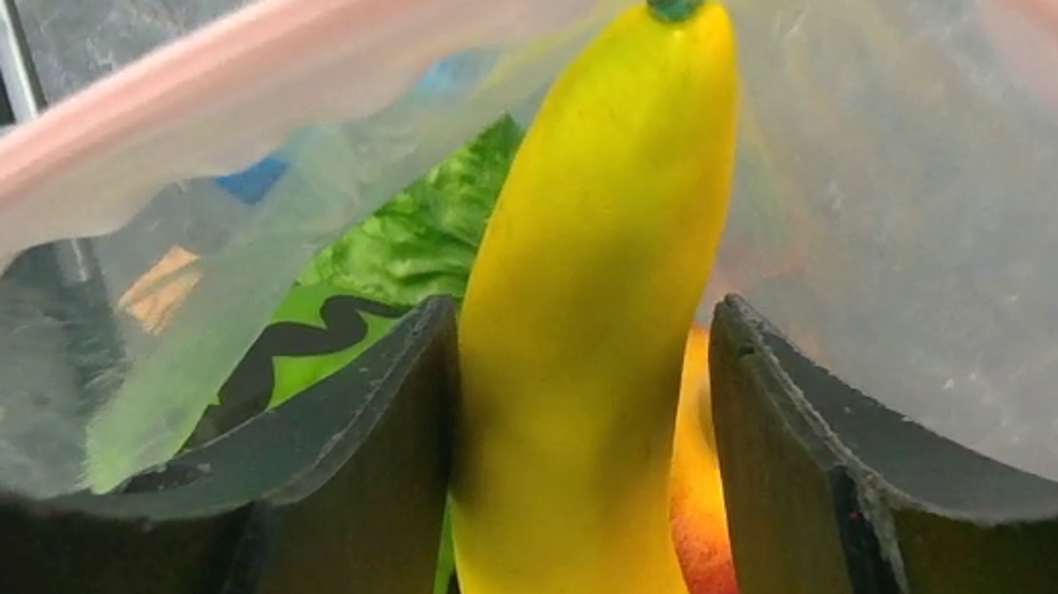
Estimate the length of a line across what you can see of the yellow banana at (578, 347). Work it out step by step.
True size ≈ 3.3 cm
Opposite edges: (459, 346), (683, 348)
Size in the image = √((683 - 459)² + (348 - 346)²) = 224 px
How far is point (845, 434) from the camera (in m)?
0.086
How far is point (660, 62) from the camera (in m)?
0.112
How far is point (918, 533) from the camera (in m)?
0.053
